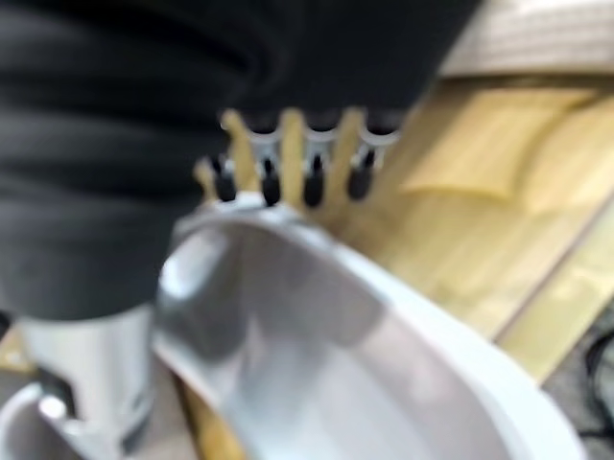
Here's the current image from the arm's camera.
[INFO] the spot at pixel (x=276, y=259)/the spot at pixel (x=447, y=318) closer to camera: the spot at pixel (x=447, y=318)
[INFO] the spot at pixel (x=267, y=236)/the spot at pixel (x=57, y=358) closer to camera: the spot at pixel (x=57, y=358)
[INFO] the spot at pixel (x=369, y=306)/the spot at pixel (x=202, y=331) closer to camera: the spot at pixel (x=369, y=306)
[INFO] the spot at pixel (x=333, y=278) camera distance: 5.6 inches
[INFO] the spot at pixel (x=369, y=306) to the spot at pixel (x=276, y=259) straight line: 2.3 inches
[INFO] direct distance the spot at pixel (x=202, y=331)–the spot at pixel (x=333, y=278): 3.6 inches
